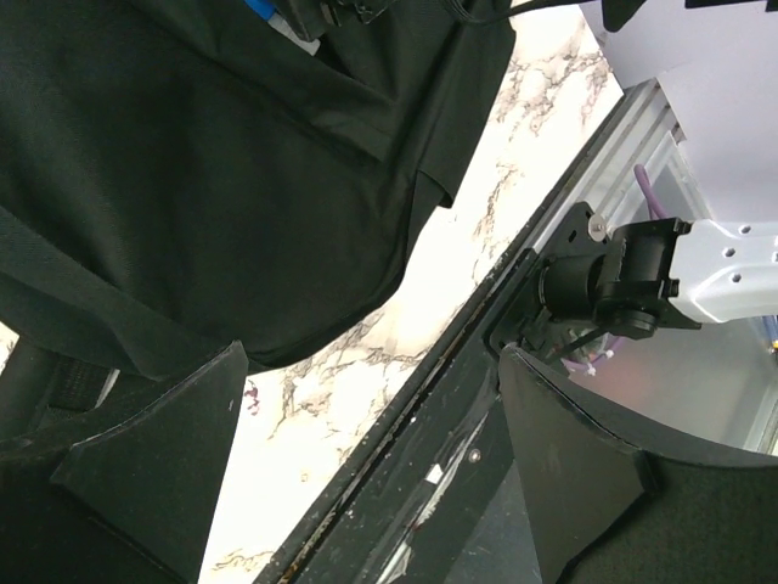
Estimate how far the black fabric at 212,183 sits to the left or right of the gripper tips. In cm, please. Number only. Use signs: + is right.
-10.5
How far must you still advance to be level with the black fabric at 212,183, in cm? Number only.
16.1
